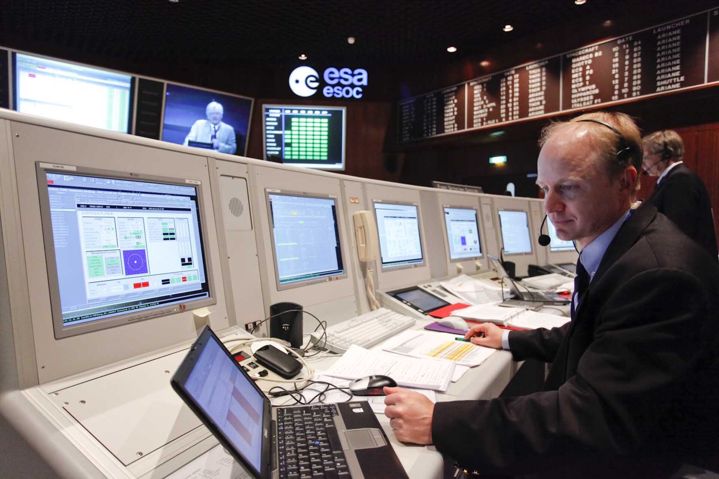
Check the photo: how much farther is the white keyboard at column 364, row 330 than the computer monitor at column 121, row 247?
0.39m
please estimate depth for the printed document at column 437, row 347
1.22m
Estimate depth: the white telephone handset at column 367, row 249.
1.59m
How far into the scene is the silver laptop at column 527, row 293, counting from the camera?
1.89m
Given the surface at column 1, row 157 and the surface at column 517, row 347, return the one farther from the camera.
the surface at column 517, row 347
Please verify whether the lens is less than 0.4m from the surface at column 47, row 158. Return a boolean.
false
i need the depth for the surface at column 698, row 203
2.09m
Distance between the silver laptop at column 527, row 293 and the white telephone handset at column 367, row 249 please
0.73m
